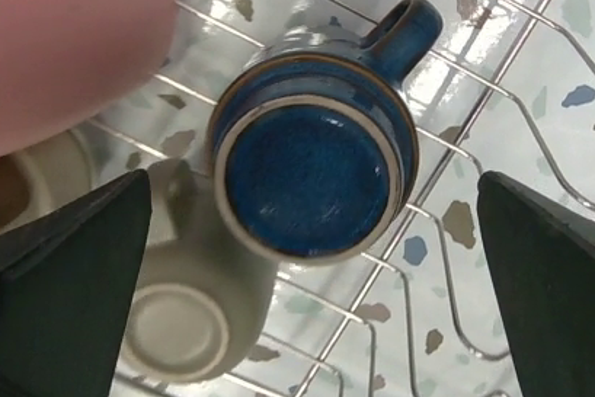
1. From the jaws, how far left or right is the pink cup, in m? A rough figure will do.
0.07 to the left
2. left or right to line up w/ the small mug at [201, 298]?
left
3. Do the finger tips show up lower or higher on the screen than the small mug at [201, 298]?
higher
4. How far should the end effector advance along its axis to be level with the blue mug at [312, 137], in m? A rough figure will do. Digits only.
0.01
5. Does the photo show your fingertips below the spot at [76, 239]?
no
